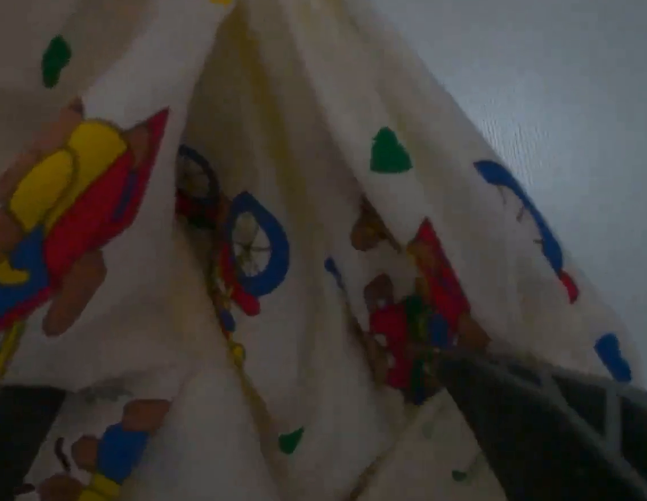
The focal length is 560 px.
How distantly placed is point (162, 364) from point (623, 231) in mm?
499

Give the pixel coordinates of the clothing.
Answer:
(37, 82)

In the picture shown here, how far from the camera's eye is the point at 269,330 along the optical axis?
0.121 meters

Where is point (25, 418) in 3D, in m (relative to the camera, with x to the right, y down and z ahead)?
(-0.050, 0.029, 0.089)

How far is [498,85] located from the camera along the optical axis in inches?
21.27

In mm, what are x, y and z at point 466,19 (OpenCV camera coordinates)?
(149, -235, 553)

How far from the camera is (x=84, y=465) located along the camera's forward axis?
10.7 centimetres

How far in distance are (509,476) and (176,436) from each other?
0.212ft

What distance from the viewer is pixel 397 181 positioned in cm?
10.1

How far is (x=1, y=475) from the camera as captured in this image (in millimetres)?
81

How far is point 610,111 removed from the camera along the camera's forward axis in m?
0.513

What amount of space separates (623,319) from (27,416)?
517mm

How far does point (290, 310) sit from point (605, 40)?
53.1cm

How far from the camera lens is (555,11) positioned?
532 millimetres

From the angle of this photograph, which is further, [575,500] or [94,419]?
[94,419]

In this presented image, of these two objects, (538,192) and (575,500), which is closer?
(575,500)

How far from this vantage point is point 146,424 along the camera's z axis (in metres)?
0.111
